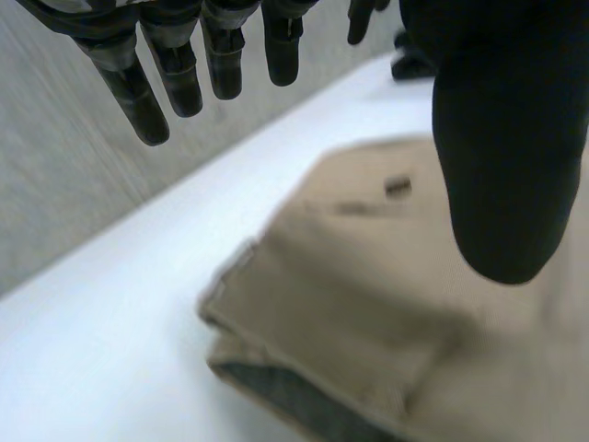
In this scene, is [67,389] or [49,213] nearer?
[67,389]

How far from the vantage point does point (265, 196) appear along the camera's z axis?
1.435ft

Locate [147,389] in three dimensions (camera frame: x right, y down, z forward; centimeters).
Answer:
(-10.2, 11.5, 24.9)

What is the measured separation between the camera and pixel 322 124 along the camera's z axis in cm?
59.5

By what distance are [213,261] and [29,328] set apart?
0.231m

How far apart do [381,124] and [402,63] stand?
0.527 ft

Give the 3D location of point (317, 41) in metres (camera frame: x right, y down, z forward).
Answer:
(0.049, -0.395, 0.779)

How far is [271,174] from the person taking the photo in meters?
0.494

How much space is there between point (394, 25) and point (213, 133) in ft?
1.865

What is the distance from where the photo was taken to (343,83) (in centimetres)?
79.0

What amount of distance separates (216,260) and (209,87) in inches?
16.30

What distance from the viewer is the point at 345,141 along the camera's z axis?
1.598 feet

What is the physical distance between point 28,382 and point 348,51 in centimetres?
83.2

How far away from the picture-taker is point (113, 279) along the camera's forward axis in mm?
416

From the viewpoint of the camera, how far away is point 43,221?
541mm

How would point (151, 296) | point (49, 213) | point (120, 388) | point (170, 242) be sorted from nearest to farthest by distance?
point (120, 388) → point (151, 296) → point (170, 242) → point (49, 213)

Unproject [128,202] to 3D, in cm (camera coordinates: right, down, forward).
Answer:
(-28.3, -3.7, 60.9)

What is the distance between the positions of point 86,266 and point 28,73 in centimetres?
28.1

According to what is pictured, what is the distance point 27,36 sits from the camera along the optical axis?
48.9 cm

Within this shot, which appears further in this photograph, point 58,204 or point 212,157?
point 212,157

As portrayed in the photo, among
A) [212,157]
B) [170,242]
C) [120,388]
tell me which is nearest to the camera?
[120,388]

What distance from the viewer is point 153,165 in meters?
0.622

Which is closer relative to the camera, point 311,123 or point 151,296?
point 151,296
